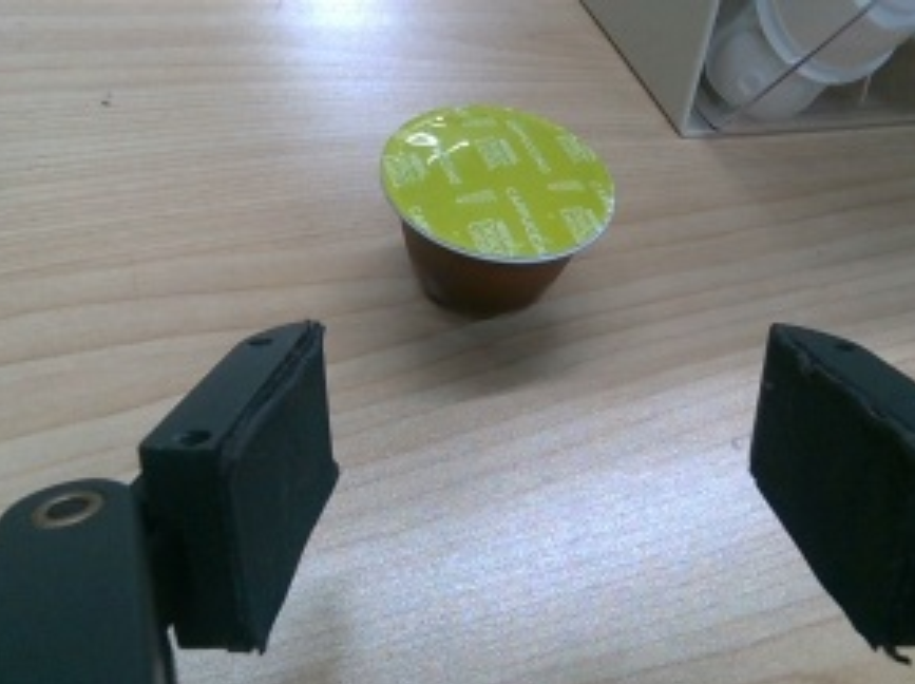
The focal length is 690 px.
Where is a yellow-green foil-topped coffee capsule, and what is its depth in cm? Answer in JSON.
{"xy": [498, 182], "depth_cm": 15.3}
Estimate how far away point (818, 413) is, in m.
0.09
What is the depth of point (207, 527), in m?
0.07
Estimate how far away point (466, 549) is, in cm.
14.1
